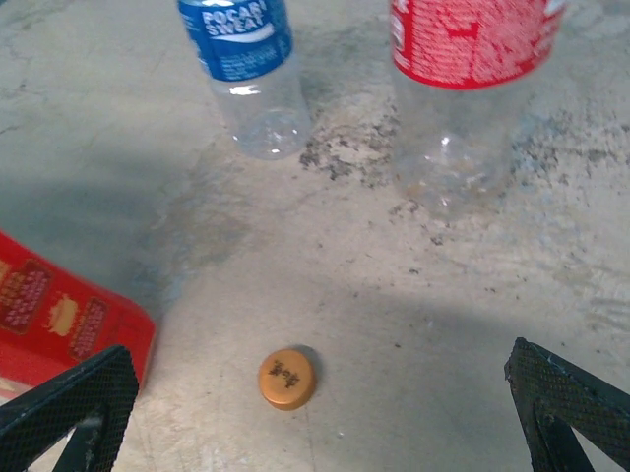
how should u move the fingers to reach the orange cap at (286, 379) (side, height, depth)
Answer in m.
0.017 meters to the left / 0.086 meters down / 0.072 meters forward
